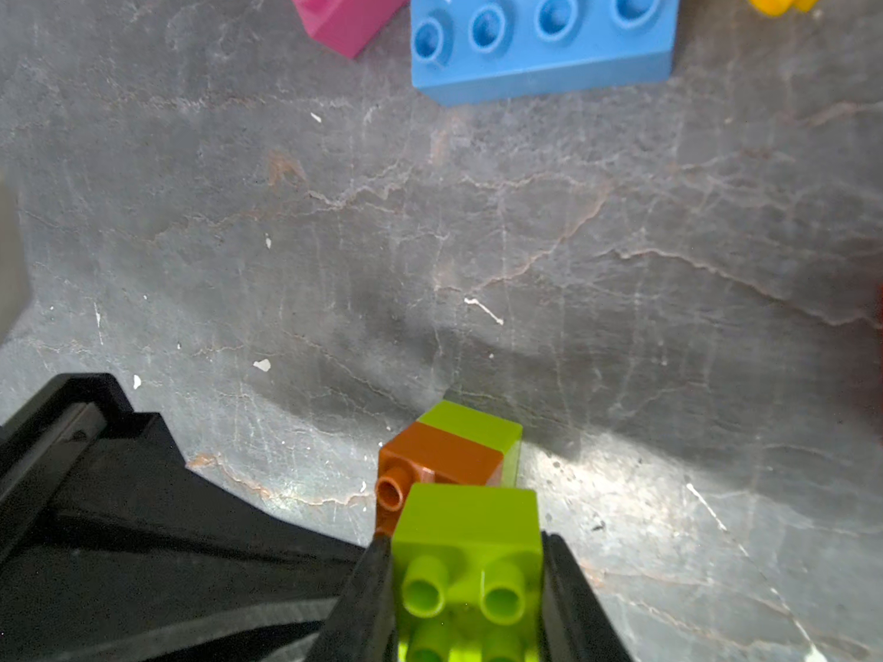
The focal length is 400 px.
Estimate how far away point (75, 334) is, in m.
0.261
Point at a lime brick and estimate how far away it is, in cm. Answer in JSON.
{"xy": [466, 547], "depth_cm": 8.2}
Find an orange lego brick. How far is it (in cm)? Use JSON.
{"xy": [427, 454], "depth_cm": 11.3}
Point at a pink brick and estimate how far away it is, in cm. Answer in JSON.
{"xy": [344, 9], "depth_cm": 11.6}
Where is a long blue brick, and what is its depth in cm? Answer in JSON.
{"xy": [505, 38], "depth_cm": 9.3}
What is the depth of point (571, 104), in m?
0.109
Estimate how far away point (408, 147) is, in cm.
13.2
